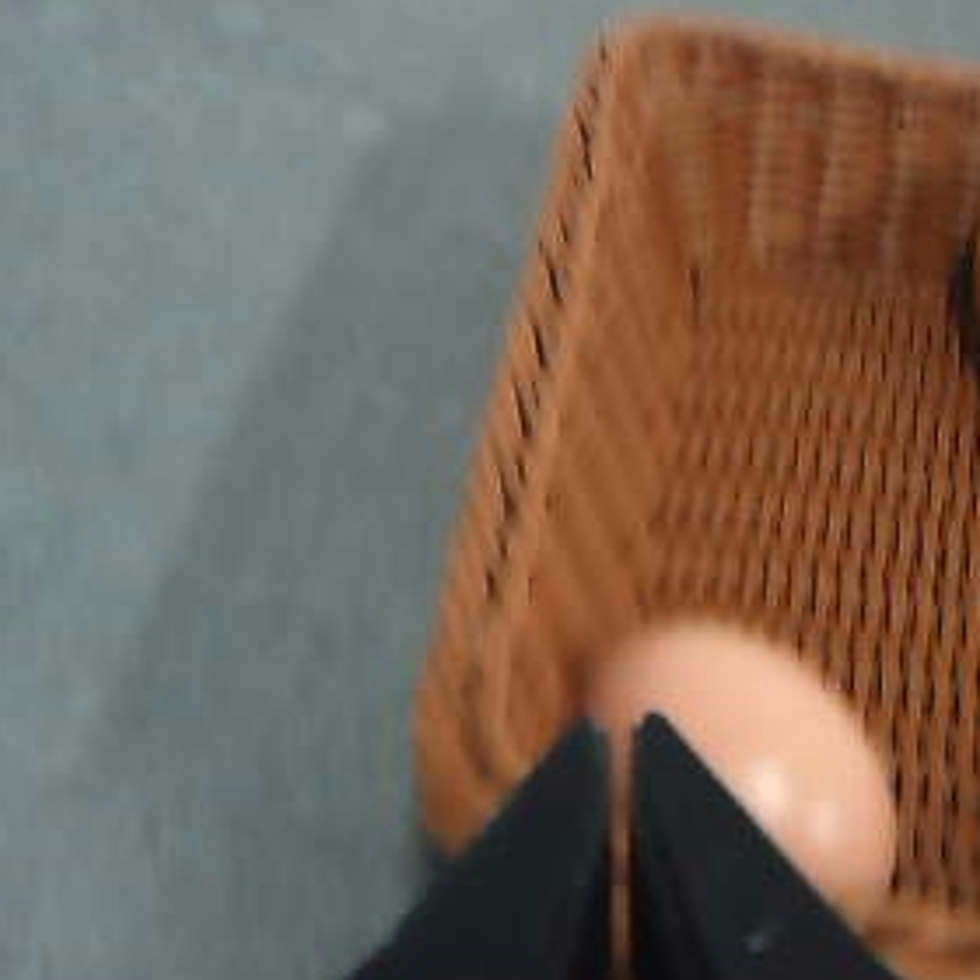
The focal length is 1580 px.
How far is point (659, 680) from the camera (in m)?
0.254
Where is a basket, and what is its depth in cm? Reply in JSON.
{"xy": [747, 418], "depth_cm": 38.1}
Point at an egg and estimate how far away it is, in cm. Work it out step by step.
Position in the image: (747, 698)
Endpoints: (608, 658), (893, 827)
Apparent size = sqrt((893 - 608)**2 + (827 - 658)**2) = 331 px
Real size ~ 5.2 cm
Distance from the camera = focal length * real size / apparent size = 1580 * 5.2 / 331 = 24.8 cm
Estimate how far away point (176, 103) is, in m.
0.468
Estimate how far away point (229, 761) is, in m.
0.283
